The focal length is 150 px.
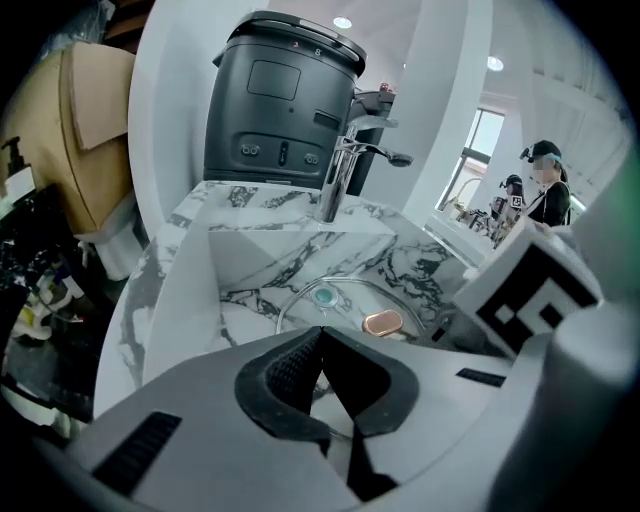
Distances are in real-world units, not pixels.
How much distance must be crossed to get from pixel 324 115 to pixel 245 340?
73.9 cm

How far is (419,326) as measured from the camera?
0.299 metres

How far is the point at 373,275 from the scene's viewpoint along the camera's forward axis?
1.364 ft

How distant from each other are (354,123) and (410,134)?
0.409m

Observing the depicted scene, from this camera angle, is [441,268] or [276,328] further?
[441,268]

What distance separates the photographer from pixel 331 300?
310 millimetres

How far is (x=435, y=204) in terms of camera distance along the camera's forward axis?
0.532 meters

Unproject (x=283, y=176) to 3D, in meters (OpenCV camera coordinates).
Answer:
(-0.143, -0.312, 0.559)

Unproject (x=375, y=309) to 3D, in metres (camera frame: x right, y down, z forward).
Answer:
(0.127, 0.125, 0.316)

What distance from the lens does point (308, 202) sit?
301mm

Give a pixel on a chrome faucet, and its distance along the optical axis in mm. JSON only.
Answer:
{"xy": [338, 180], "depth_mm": 240}

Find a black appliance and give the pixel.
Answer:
(280, 109)

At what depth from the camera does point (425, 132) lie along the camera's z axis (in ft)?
1.161

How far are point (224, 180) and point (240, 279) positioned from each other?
45.0 centimetres

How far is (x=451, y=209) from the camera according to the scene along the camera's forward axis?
86.7 cm

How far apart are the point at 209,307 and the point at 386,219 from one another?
43.6cm

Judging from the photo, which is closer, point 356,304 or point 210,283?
point 210,283

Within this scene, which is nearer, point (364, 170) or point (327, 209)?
point (327, 209)

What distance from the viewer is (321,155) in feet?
1.871
